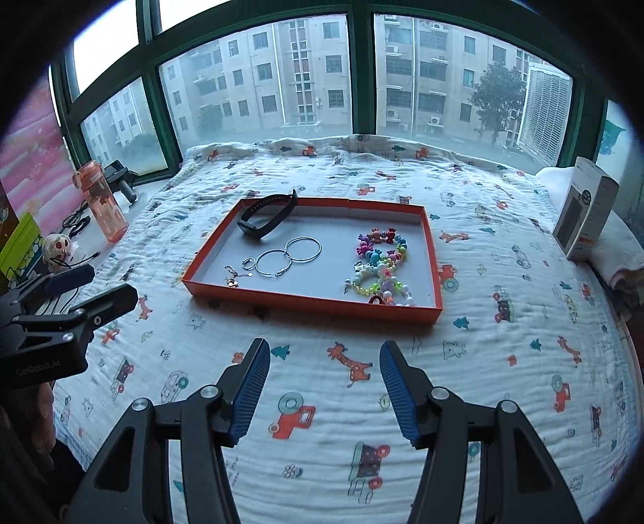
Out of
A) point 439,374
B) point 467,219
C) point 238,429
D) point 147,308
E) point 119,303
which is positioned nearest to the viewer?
point 238,429

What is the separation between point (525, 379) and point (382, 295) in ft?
0.628

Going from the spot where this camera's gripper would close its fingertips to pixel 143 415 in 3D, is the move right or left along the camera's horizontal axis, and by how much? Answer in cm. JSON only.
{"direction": "left", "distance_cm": 6.0}

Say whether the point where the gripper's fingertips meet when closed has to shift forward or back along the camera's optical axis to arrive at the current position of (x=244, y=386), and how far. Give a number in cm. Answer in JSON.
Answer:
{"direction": "back", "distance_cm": 4.9}

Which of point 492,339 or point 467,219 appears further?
point 467,219

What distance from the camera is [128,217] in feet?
1.756

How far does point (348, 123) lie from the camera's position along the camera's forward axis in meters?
0.527

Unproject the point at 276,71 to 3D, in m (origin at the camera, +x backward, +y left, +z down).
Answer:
(-0.445, 0.116, -0.513)

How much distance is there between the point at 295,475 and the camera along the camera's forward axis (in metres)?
0.152

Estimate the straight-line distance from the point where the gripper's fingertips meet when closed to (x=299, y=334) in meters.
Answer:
0.123

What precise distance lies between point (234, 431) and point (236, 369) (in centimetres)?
2.7

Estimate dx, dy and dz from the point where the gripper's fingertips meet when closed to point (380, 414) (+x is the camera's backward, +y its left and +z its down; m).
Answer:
(-0.056, -0.048, 0.080)

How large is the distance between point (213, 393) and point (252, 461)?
0.479 ft

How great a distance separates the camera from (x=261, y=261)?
1.065 feet

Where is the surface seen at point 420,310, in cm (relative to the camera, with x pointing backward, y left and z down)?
(-22.3, -9.3, 3.0)

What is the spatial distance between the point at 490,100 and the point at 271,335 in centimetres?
68.9

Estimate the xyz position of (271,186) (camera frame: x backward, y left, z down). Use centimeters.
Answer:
(-46.8, 10.4, -18.7)

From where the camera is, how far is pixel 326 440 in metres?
0.174

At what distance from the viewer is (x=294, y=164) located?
1.736 ft

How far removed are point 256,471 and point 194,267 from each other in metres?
0.252

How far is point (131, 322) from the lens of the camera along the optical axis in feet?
0.877

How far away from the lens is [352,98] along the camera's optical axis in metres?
0.469

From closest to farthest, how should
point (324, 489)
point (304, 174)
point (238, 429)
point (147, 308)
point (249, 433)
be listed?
point (238, 429) → point (324, 489) → point (249, 433) → point (147, 308) → point (304, 174)

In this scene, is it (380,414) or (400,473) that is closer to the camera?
(400,473)

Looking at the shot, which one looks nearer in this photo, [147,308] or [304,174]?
[147,308]

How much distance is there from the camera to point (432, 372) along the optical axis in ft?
0.675

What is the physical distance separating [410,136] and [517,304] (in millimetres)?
477
